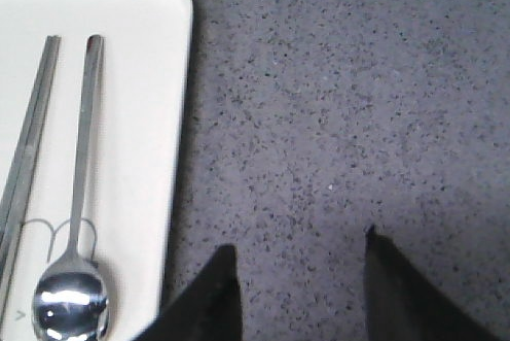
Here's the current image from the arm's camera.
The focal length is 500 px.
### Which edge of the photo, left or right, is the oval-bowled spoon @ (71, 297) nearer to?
left

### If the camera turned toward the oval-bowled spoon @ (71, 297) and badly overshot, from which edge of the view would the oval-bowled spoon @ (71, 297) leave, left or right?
right

